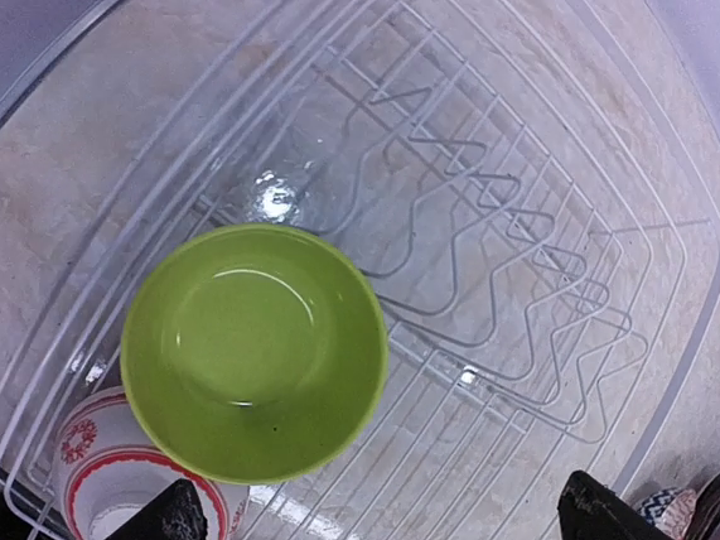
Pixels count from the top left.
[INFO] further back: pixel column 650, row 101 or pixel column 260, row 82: pixel column 650, row 101
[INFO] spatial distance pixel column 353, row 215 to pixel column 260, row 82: 10 centimeters
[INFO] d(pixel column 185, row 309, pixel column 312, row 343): 6 centimeters
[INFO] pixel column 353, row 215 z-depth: 27 centimeters
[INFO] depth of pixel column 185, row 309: 19 centimeters
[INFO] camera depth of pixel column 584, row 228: 34 centimeters
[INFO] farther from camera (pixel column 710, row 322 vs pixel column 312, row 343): pixel column 710, row 322
